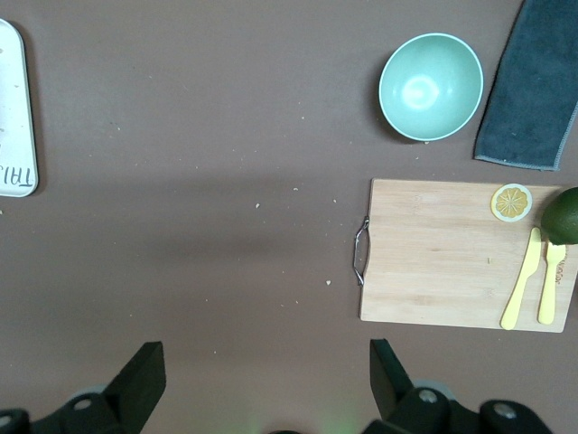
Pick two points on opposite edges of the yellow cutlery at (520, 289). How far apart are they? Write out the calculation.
Physical size ≈ 16.7 cm
Edge pixels: (507, 329), (540, 231)
Size in the image = √((540 − 507)² + (329 − 231)²) = 103 px
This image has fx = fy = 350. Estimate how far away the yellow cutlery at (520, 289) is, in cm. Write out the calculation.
Distance from the camera = focal length × physical size ÷ size in the image = 350 × 16.7 ÷ 103 = 56.7 cm
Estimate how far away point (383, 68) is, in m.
0.495
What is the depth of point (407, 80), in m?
0.484
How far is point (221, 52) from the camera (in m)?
0.504
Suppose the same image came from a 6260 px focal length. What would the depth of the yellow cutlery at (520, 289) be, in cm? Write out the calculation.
Distance from the camera = focal length × physical size ÷ size in the image = 6260 × 16.7 ÷ 103 = 1015.0 cm
